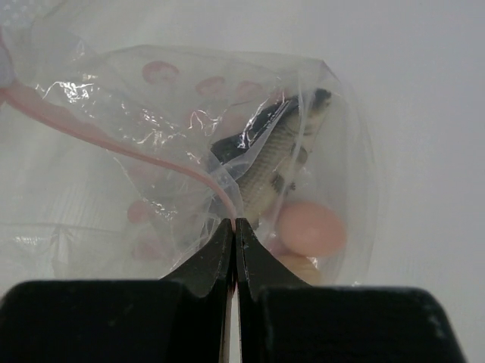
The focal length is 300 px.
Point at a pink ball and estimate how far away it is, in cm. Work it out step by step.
Position in the image: (311, 230)
Endpoints: (278, 229), (344, 229)
Apparent size = 344 - 278 = 66 px
Physical size ≈ 6.1 cm
Distance = focal length × physical size / apparent size = 300 × 6.1 / 66 = 27.7 cm
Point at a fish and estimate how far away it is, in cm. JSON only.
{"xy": [263, 181], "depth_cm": 28.2}
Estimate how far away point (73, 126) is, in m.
0.295
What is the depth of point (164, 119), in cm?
30.4
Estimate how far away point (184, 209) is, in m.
0.284
